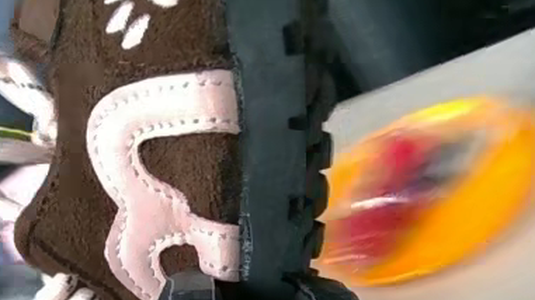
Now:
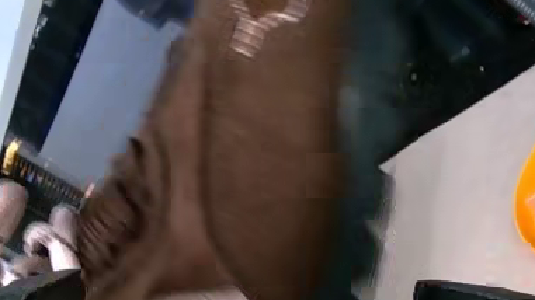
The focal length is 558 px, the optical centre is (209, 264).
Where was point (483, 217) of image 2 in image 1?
hidden
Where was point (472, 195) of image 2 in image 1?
hidden
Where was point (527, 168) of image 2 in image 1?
hidden
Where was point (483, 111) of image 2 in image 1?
hidden
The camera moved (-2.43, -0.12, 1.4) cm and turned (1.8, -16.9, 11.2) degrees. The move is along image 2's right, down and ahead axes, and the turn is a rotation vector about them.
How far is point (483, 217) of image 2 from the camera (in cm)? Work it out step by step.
Same point in image 1: hidden, so can't triangulate
Depth by eye ≈ 52.4 cm
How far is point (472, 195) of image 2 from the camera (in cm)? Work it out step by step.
Same point in image 1: hidden, so can't triangulate
Depth by eye ≈ 56.2 cm
